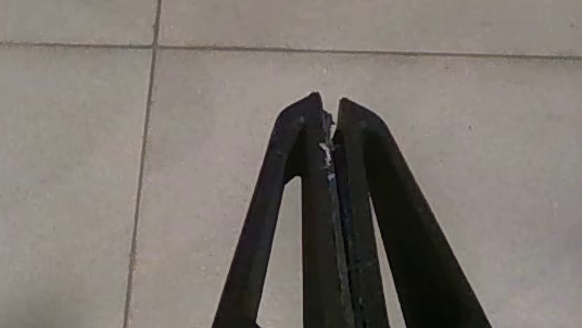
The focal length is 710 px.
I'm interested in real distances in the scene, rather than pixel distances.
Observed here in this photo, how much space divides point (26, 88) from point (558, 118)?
557 millimetres

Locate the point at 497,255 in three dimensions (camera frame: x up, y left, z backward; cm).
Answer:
(-8.8, -20.0, -70.2)

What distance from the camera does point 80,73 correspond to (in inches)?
29.68

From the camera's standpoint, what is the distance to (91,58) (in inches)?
29.88

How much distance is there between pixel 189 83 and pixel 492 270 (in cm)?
36.0

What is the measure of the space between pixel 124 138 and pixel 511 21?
1.413ft

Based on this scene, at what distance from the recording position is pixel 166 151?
730 millimetres

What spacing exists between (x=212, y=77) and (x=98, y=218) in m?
0.19

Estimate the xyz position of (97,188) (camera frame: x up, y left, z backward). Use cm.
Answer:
(-2.4, 19.7, -71.8)

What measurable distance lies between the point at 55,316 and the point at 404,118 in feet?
1.30

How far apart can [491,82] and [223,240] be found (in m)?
0.32

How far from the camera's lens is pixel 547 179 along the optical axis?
2.375ft

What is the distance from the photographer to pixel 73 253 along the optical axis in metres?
0.70

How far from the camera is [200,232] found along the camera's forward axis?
706mm

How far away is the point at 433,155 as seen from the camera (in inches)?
28.77

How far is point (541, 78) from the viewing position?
755 millimetres

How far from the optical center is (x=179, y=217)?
2.329 feet

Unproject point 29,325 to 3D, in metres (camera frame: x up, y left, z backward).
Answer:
(-0.154, 0.251, -0.678)
